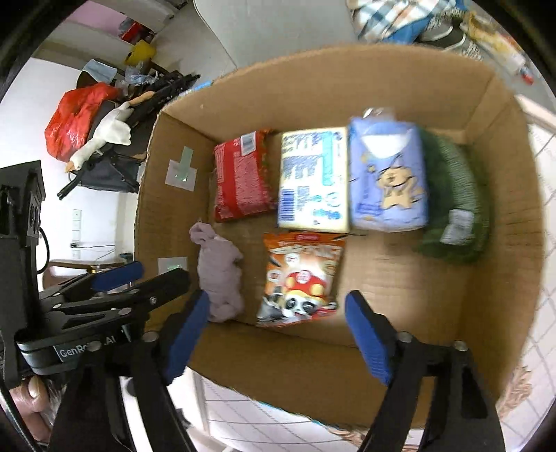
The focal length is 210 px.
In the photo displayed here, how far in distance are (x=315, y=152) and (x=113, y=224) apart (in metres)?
2.078

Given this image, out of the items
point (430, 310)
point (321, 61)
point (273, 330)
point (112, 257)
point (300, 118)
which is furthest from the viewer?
point (112, 257)

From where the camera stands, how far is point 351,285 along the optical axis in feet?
0.581

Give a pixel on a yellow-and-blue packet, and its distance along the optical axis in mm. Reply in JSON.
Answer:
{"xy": [313, 181], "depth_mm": 155}

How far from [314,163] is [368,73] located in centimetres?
8.8

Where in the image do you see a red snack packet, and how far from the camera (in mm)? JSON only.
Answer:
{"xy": [242, 176], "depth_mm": 189}

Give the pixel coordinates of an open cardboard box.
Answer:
(504, 243)

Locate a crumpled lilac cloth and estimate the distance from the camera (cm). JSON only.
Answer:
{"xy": [219, 275], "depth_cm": 18.5}

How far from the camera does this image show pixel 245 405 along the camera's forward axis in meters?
0.233

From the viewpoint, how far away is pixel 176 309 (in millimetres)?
194

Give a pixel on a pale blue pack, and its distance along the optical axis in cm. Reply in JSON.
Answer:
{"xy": [387, 174], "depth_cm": 13.2}

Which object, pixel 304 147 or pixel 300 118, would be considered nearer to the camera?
pixel 304 147

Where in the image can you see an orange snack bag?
(301, 278)

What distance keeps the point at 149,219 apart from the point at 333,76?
7.66 inches

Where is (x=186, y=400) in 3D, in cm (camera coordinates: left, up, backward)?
(16.9, -30.6, -28.5)

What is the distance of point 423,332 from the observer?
0.473 feet

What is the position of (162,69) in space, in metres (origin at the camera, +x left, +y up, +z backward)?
(0.948, 1.377, -1.175)

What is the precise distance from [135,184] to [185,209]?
1402mm

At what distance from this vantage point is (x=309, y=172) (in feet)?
0.514

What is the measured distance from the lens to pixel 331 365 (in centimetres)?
14.6

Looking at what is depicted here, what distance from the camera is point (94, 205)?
4.538 ft

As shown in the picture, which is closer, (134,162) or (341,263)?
(341,263)

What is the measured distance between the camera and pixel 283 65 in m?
0.122
